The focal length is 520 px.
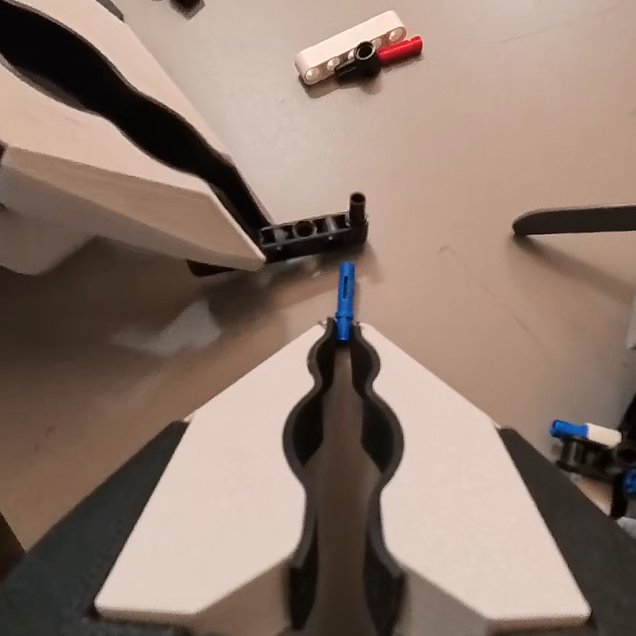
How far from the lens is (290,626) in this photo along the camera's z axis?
0.071m

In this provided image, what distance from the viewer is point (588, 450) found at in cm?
12.5

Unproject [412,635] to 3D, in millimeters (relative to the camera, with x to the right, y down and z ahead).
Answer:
(14, 46, 69)

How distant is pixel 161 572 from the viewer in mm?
66

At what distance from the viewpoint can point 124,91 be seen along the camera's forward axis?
139 millimetres

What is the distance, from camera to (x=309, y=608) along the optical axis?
0.245ft

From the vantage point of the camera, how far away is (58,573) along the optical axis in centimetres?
6.7

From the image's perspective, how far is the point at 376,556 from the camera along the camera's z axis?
72 millimetres

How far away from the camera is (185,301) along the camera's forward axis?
0.169 metres

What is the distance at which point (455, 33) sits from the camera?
0.191m
